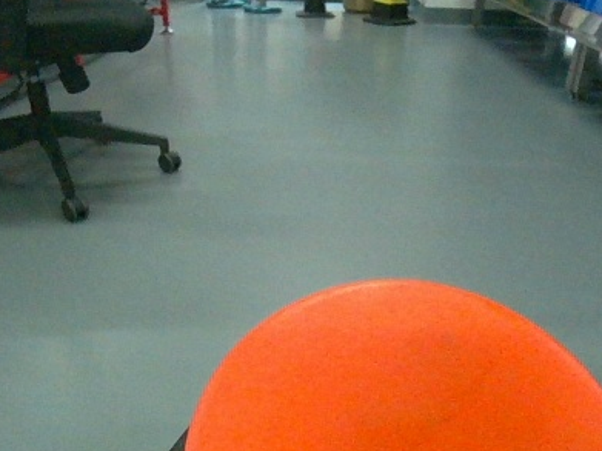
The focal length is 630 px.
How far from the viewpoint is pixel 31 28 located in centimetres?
140.7

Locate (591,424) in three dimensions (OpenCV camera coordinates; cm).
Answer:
(2.9, 2.0, 6.0)

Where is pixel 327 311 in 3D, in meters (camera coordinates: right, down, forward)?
(0.003, 0.009, 0.067)

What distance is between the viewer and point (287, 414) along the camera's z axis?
0.062m

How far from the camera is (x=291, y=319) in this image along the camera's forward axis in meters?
0.067

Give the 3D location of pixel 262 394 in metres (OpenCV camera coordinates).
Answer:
(-0.004, 0.017, 0.062)

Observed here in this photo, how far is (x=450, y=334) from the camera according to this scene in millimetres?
64

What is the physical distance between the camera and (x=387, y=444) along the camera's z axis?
6.1cm

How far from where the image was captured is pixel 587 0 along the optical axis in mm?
2277

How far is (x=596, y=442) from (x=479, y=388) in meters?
0.013

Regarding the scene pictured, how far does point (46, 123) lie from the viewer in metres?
1.662

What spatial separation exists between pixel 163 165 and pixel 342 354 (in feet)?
5.841

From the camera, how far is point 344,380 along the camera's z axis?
0.063m

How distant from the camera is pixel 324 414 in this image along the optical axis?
62 millimetres
